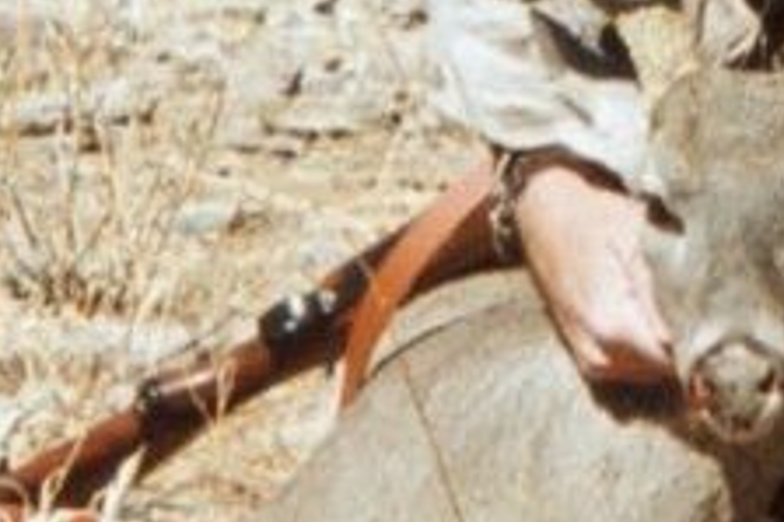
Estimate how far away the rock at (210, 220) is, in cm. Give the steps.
Endpoints: (176, 223), (244, 215)
Actual span ~ 12.5 cm
Apparent span = sqrt((244 - 176)**2 + (223 - 215)**2) = 68 px
Focal length ~ 3430 px
Distance from the camera = focal length * actual span / apparent span = 3430 * 12.5 / 68 = 630.5 cm
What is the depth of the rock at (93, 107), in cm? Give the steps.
Endpoints: (10, 124), (158, 95)
Actual span ~ 29.0 cm
Apparent span = sqrt((158 - 10)**2 + (124 - 95)**2) = 151 px
Distance from the camera = focal length * actual span / apparent span = 3430 * 29.0 / 151 = 658.7 cm
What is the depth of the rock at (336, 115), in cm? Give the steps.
Endpoints: (271, 118), (400, 118)
Actual span ~ 26.6 cm
Apparent span = 400 - 271 = 129 px
Distance from the camera = focal length * actual span / apparent span = 3430 * 26.6 / 129 = 707.3 cm
